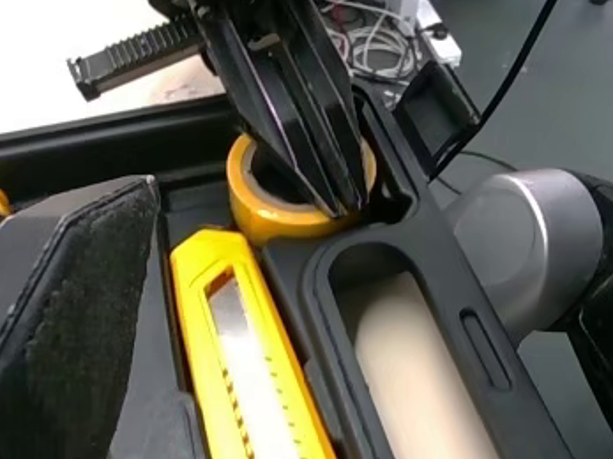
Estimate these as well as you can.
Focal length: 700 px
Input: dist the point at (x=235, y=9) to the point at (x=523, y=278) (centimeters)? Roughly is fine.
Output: 14 cm.
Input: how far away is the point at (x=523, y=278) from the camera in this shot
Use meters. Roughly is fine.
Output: 0.26 m.
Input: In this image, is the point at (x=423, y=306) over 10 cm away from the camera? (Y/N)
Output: Y.
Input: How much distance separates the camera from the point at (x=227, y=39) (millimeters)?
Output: 229 mm.
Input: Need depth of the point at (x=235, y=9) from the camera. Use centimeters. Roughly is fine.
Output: 23 cm.
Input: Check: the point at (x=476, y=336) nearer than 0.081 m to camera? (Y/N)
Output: N.
